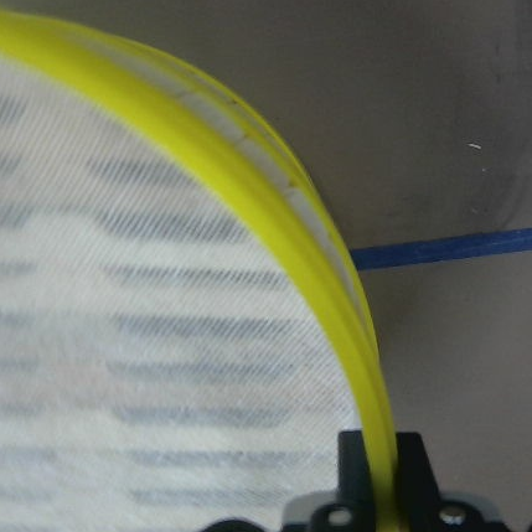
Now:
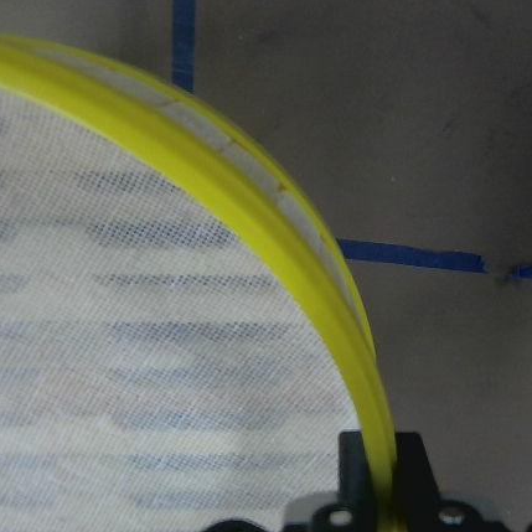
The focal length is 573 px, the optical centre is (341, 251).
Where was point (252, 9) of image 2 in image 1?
out of view
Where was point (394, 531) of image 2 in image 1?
moved
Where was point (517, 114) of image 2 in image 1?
out of view
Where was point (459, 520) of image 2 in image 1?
on the gripper
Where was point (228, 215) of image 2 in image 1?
moved
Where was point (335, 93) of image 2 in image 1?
out of view
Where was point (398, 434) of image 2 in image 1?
on the gripper
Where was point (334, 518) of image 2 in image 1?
on the gripper
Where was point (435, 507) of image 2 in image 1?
on the gripper
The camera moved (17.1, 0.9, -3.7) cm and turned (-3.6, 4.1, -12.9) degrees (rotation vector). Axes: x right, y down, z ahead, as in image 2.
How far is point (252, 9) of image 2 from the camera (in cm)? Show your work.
Match in image 1: out of view, so can't triangulate
Estimated depth: about 25.2 cm
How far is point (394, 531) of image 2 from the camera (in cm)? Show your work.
Match in image 1: it moved, so can't triangulate
Estimated depth: about 13.9 cm
